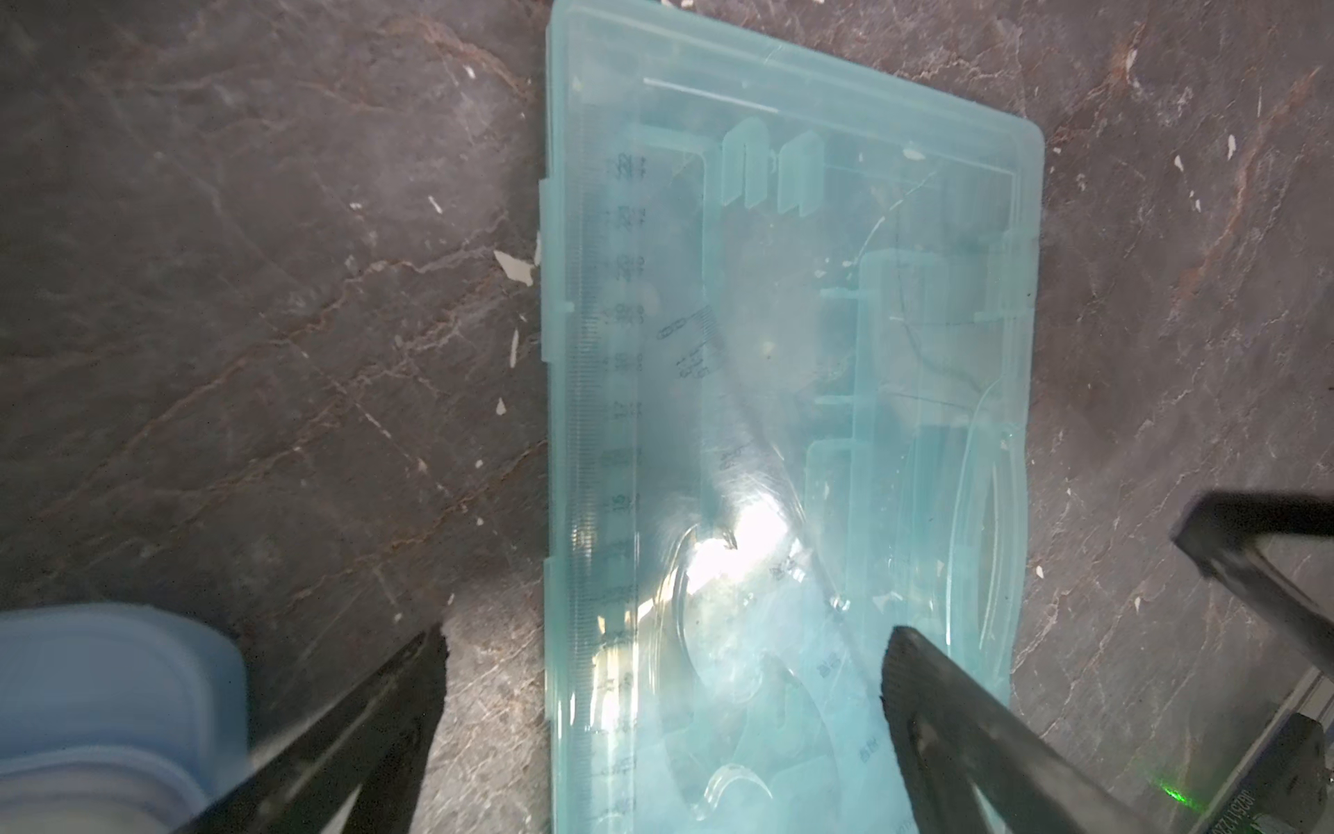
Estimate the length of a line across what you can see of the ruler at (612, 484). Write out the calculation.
Real span ≈ 1.6 cm
Opposite edges: (571, 484), (636, 485)
Apparent span = sqrt((636 - 571)^2 + (485 - 484)^2) = 65 px
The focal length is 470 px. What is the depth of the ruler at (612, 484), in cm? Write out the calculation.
Depth = focal length * real span / apparent span = 470 * 1.6 / 65 = 11.6 cm
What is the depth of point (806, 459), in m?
0.14
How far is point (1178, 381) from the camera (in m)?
0.21
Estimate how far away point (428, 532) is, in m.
0.10
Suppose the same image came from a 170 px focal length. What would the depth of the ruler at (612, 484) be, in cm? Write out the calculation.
Depth = focal length * real span / apparent span = 170 * 1.6 / 65 = 4.2 cm
